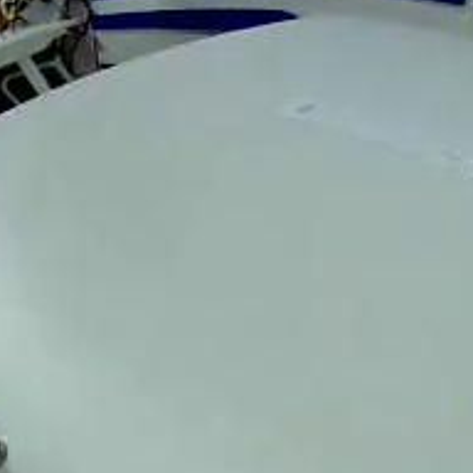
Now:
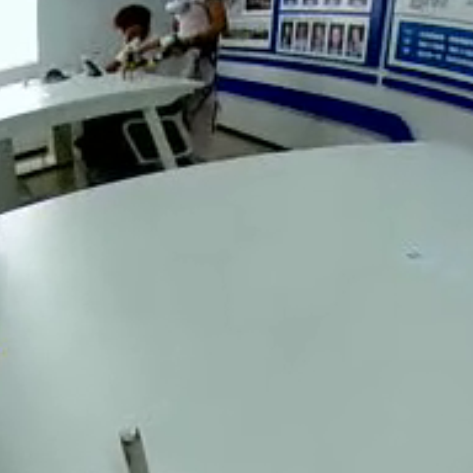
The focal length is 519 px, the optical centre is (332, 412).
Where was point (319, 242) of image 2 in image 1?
[193, 119]
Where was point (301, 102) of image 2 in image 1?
[185, 20]
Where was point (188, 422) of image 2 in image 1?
[38, 345]
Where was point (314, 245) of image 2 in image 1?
[187, 122]
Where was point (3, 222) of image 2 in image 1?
out of view
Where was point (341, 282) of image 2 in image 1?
[220, 149]
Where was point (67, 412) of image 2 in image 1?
out of view
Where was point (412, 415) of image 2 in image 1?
[321, 271]
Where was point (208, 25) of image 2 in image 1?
out of view
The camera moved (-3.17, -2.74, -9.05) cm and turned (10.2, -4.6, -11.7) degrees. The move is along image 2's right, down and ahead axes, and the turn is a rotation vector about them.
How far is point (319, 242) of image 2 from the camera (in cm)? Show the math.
Same point in image 1: (193, 119)
Lens distortion: too large to triangulate
Estimated depth ≈ 59.5 cm
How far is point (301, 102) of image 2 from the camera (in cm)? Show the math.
Same point in image 1: (185, 20)
Lens distortion: too large to triangulate
Estimated depth ≈ 318.2 cm
